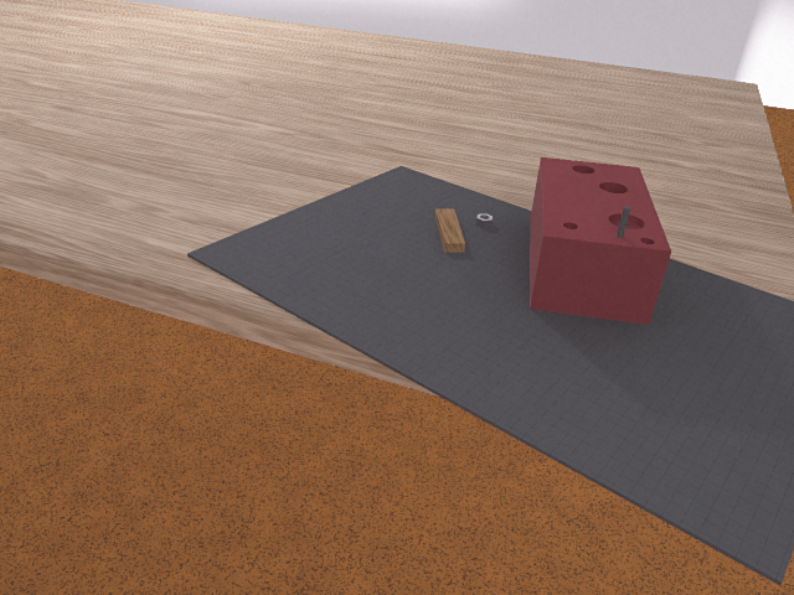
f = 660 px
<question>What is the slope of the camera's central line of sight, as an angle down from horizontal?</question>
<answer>33 degrees</answer>
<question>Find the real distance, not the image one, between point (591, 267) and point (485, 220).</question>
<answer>144 mm</answer>
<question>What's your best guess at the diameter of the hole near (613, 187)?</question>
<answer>21 mm</answer>
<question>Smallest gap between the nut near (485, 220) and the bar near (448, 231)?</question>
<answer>18 mm</answer>
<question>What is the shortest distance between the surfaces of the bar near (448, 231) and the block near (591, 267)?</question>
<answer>52 mm</answer>
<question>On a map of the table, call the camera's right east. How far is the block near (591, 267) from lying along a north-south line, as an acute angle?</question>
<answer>8 degrees</answer>
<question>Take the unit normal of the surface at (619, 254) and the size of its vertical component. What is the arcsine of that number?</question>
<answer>0 degrees</answer>
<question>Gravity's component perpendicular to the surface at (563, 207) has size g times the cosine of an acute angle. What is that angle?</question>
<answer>0 degrees</answer>
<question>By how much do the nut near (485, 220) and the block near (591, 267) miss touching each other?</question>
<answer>33 mm</answer>
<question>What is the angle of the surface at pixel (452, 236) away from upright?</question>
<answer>90 degrees</answer>
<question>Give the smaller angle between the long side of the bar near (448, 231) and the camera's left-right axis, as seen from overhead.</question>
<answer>86 degrees</answer>
